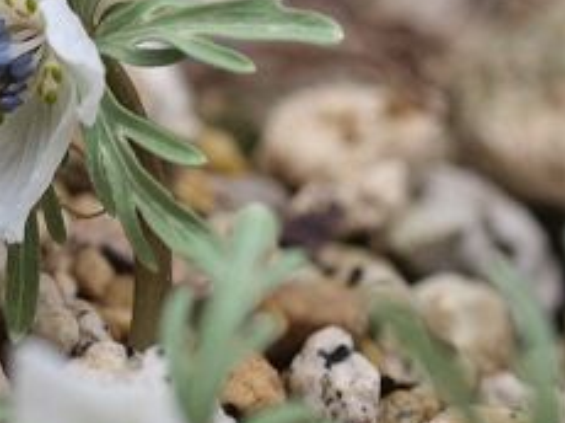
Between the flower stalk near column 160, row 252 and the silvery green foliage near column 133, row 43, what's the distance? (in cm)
about 1.7 cm
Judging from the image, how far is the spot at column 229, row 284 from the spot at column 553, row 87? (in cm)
about 8.7 cm
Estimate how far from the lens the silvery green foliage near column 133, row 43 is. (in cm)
about 22.4 cm
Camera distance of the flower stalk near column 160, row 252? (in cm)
about 22.7 cm
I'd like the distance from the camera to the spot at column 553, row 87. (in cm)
about 27.9 cm
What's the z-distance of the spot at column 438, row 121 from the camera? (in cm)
about 28.7 cm
